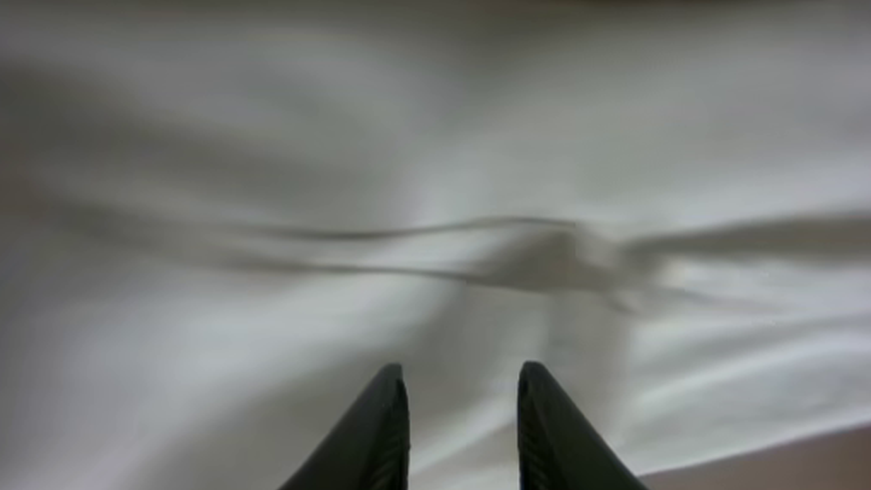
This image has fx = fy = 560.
(1) Distance from the jaw tips to the white cloth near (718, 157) along the approach axis (meters)?
Solution: 0.065 meters.
(2) Sideways move to line up with the white cloth, please. [meters]
Solution: Right by 0.067 meters.
(3) Relative to the claw's center line in the wrist camera, how far up or down is the white cloth (meters)?
Solution: Up by 0.017 meters.
